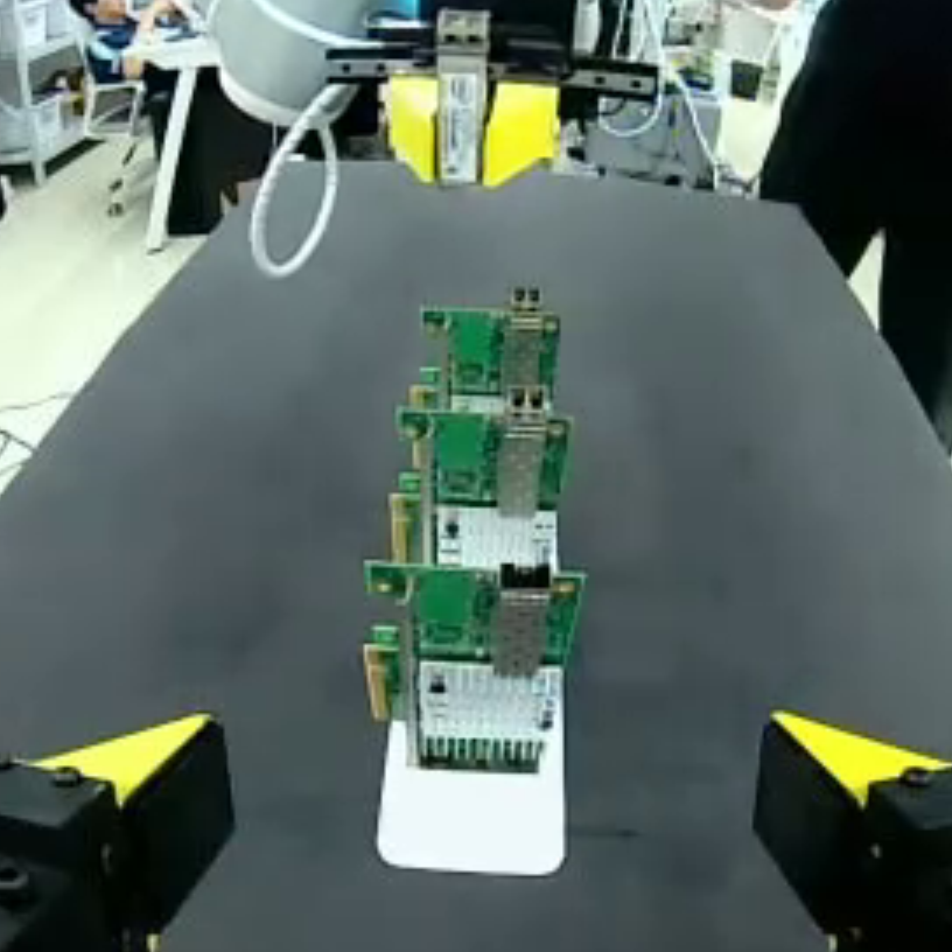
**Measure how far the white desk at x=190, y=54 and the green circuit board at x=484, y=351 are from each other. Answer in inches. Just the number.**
94.9

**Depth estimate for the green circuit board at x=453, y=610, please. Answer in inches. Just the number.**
8.7

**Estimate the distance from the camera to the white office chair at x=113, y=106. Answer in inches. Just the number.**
101.5

